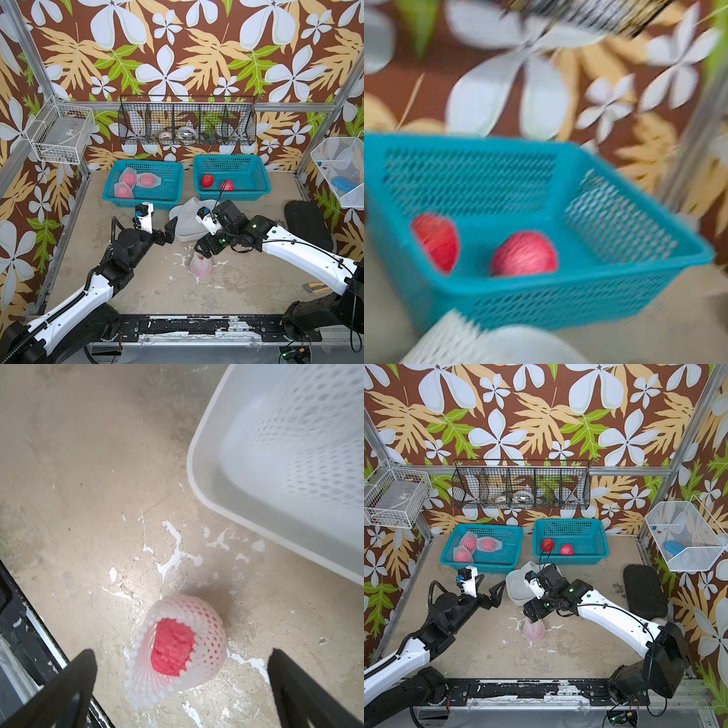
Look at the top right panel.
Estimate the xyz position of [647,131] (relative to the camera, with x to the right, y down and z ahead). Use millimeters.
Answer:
(153, -70, 850)

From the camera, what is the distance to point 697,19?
788 mm

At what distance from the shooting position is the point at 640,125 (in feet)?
2.741

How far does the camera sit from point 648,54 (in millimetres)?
770

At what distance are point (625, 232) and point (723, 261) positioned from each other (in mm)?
300

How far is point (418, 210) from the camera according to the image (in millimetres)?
610

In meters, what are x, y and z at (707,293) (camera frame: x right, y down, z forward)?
(0.218, 0.149, 0.731)

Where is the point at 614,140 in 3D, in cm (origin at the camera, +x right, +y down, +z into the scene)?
(9.8, -5.6, 81.7)

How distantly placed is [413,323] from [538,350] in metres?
0.124

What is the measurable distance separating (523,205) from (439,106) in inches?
7.40

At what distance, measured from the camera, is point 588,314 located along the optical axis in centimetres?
54.8

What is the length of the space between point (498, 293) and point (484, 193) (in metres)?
0.288

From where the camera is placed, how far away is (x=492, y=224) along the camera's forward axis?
67.9cm

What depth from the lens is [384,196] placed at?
446 millimetres

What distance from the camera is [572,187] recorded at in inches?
28.86

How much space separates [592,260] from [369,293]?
0.311 m

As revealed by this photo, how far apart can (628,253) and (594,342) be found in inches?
5.54

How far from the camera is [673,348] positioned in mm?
592
